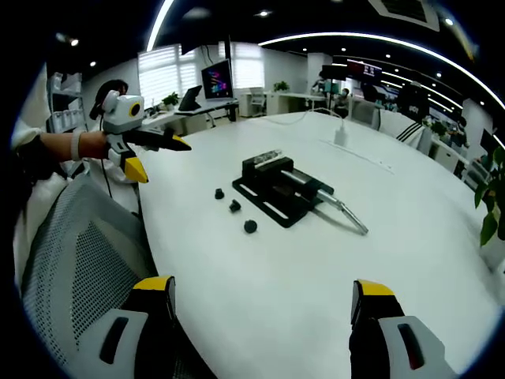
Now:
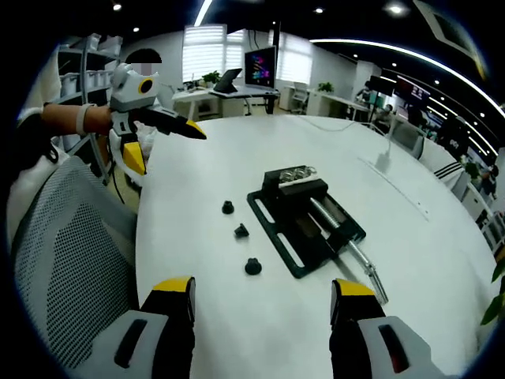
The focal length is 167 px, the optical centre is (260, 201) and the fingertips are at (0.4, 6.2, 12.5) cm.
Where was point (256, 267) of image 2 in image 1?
[253, 225]
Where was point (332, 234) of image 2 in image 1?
[303, 190]
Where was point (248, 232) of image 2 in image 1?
[240, 205]
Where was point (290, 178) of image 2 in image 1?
[262, 160]
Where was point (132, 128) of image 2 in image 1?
[128, 147]
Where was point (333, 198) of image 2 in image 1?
[300, 171]
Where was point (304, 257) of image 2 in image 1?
[287, 212]
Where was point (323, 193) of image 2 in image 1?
[290, 166]
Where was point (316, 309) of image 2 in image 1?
[307, 247]
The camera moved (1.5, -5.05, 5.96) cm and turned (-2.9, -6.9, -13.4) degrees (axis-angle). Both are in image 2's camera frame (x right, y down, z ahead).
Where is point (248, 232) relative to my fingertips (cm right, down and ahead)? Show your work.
Match in image 1: (240, 205)
Lens distortion: small
With the camera's turn undone = (240, 205) rotated by (2.9, 6.9, 13.4) degrees = (261, 194)
Parallax in y = 194 - 232 = -38 px
Pixels from centre = 194 - 201 = -7 px
Depth = (focal length · move down - pixels from centre · move ahead) / parallax = (167 · (-5.05) - (-7) · 5.96) / (-38) = (-843.35 - (-41.72)) / (-38) = -801.63 / (-38) = 21.1 cm
Right of the camera = (x - centre x) · depth / focal length = (248 - 260) · 21.1 / 167 = -1.5 cm
Down from the camera = (y - centre y) · depth / focal length = (232 - 201) · 21.1 / 167 = 3.9 cm
From the fingertips = (right, down, depth) - fingertips = (-1.5, 3.9, 21.1) - (0.4, 6.2, 12.5) = (-1.9, -2.3, 8.6) cm
Would the fingertips close on that exact spot? no
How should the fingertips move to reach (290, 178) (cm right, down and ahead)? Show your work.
Match in image 1: (262, 160)
Lens distortion: small
With the camera's turn undone = (262, 160) rotated by (2.9, 6.9, 13.4) degrees = (293, 154)
Parallax in y = 154 - 178 = -24 px
Pixels from centre = 154 - 201 = -47 px
Depth = (focal length · move down - pixels from centre · move ahead) / parallax = (167 · (-5.05) - (-47) · 5.96) / (-24) = (-843.35 - (-280.12)) / (-24) = -563.23 / (-24) = 23.5 cm
Right of the camera ≈ 4.4 cm
Down from the camera ≈ -3.3 cm
From the fingertips = (right, down, depth) - fingertips = (4.4, -3.3, 23.5) - (0.4, 6.2, 12.5) = (4.0, -9.5, 11.0) cm
Would the fingertips close on that exact spot? no
